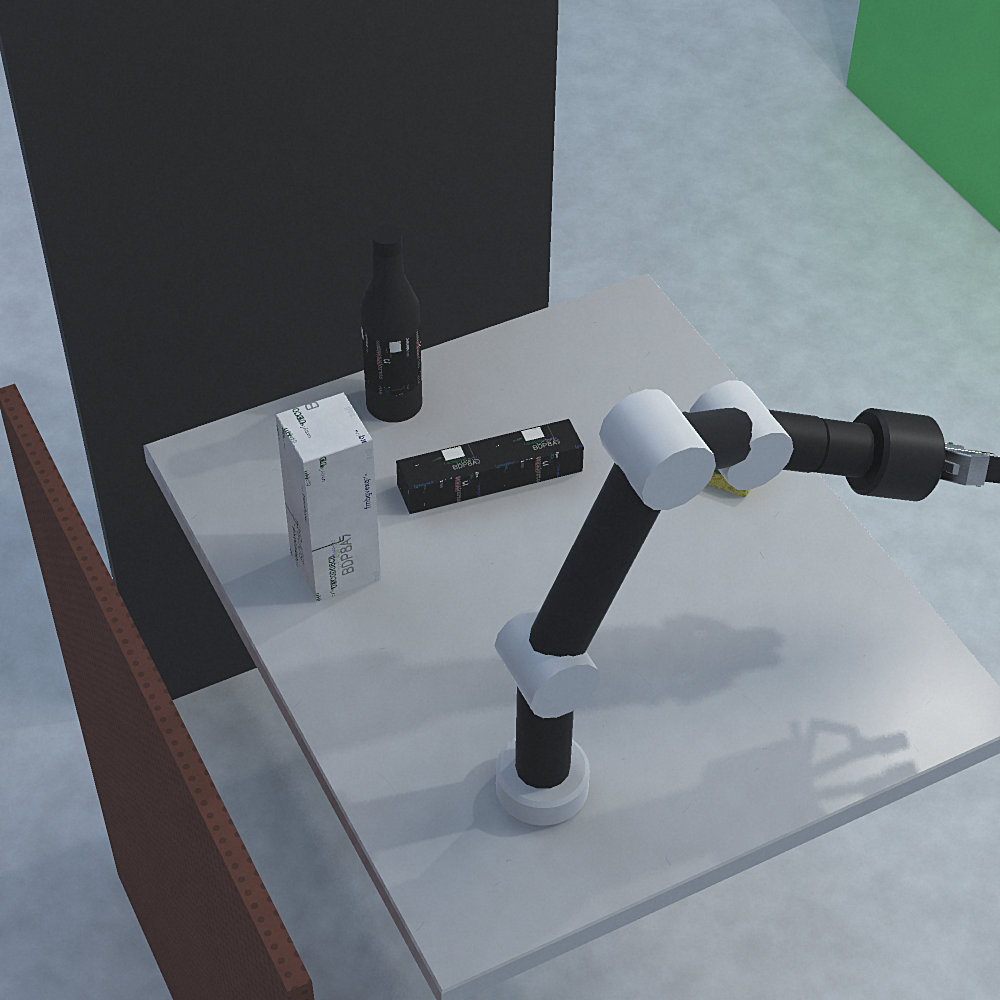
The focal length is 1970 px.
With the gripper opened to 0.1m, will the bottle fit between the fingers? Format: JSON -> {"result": true}
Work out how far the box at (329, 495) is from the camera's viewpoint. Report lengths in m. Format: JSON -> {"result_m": 1.81}
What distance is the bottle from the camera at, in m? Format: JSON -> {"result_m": 1.99}
